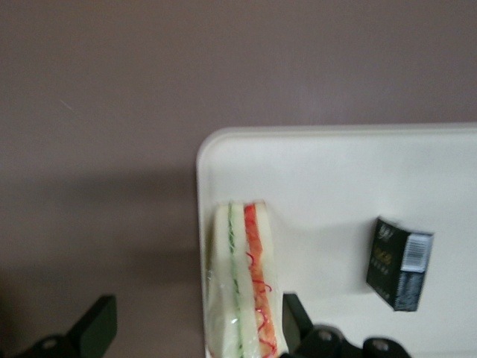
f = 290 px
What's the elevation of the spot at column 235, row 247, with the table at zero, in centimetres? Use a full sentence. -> Relative to the table, the height of the spot at column 235, row 247 is 5.6 cm.
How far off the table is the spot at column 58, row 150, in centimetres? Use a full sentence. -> Relative to the table, the height of the spot at column 58, row 150 is 0.0 cm.
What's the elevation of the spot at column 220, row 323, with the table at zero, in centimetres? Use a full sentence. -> The spot at column 220, row 323 is 9.1 cm above the table.
